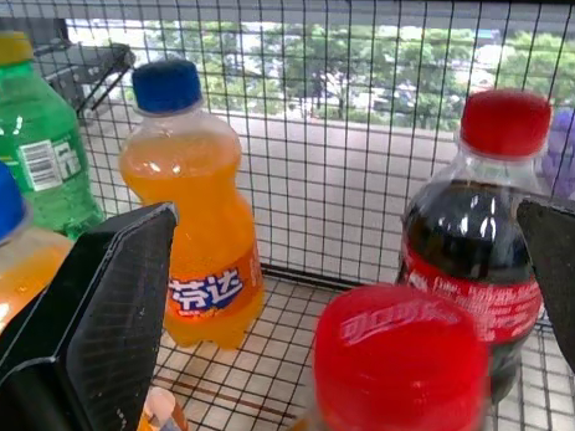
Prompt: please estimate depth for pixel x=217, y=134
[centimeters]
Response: Roughly 25.4 cm.

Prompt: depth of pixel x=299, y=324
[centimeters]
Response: Looks like 30.7 cm.

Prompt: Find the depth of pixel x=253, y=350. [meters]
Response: That's 0.292 m.

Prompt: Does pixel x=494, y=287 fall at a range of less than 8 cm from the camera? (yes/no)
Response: no

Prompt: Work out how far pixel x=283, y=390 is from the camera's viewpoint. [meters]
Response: Maybe 0.271 m.

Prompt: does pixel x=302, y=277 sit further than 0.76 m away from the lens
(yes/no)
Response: no

